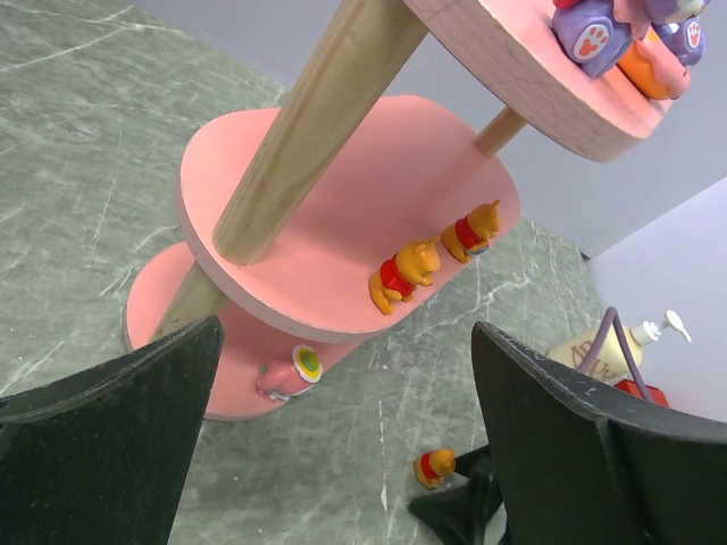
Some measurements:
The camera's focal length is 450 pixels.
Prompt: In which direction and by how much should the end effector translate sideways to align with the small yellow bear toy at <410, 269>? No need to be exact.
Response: 3 cm to the right

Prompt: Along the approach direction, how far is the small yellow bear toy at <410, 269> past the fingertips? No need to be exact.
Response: Approximately 8 cm

